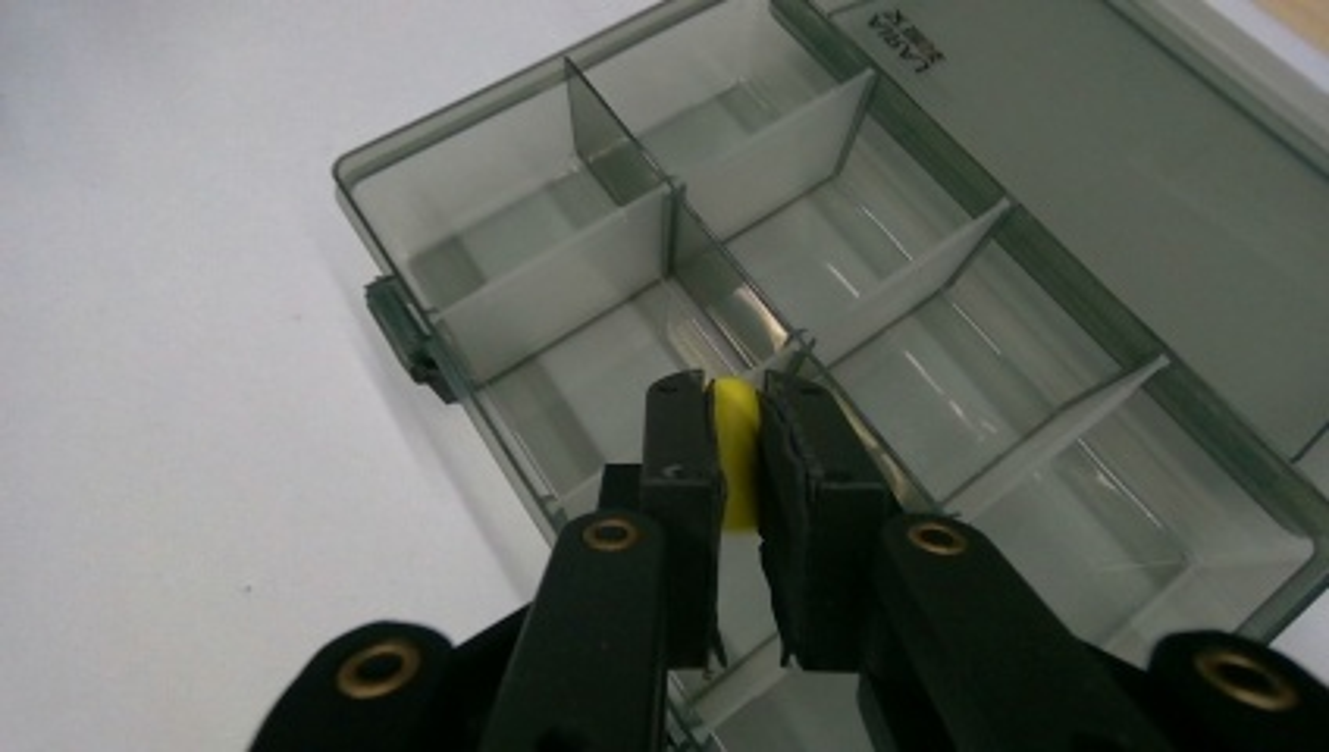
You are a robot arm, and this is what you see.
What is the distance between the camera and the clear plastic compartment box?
177 mm
